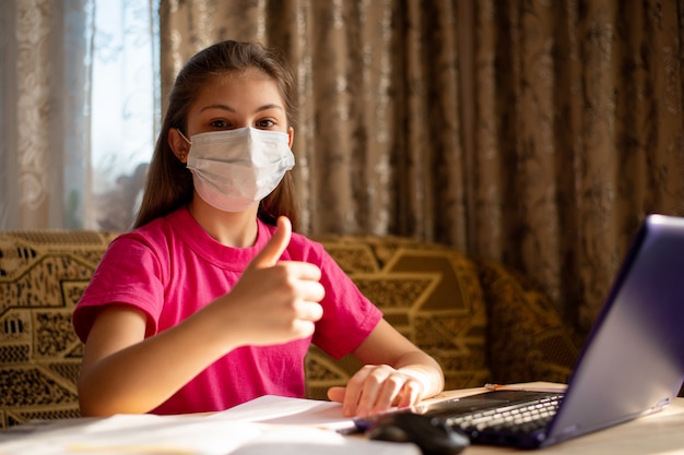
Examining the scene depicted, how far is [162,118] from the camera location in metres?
2.12

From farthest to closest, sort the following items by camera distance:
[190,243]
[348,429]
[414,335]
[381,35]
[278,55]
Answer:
[381,35] → [414,335] → [278,55] → [190,243] → [348,429]

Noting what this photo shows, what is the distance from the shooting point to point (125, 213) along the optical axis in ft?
7.19

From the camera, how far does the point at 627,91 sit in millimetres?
2264

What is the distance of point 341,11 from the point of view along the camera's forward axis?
2.46m

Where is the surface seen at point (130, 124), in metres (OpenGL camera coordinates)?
(-0.62, 0.30, -2.16)

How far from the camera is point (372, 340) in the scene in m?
1.37

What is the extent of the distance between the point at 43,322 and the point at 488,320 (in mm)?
1291

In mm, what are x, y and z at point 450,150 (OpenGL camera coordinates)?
(376, 268, -2564)

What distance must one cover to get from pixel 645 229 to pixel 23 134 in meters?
1.81

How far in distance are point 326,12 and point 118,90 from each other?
73 cm

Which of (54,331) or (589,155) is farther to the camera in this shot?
(589,155)

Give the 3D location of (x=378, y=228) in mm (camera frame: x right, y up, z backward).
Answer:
(124, -4, -2510)

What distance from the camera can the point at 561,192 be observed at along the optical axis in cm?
242

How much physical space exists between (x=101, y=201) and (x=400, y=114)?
3.47 ft

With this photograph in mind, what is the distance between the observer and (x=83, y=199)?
2.12m

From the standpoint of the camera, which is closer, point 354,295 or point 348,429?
point 348,429

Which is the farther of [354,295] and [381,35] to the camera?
[381,35]

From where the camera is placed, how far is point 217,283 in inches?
51.2

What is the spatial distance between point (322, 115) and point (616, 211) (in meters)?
0.97

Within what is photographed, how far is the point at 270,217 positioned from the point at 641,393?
848mm

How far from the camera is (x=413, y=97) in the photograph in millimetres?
2557

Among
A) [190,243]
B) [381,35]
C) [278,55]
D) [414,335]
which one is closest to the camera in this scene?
[190,243]
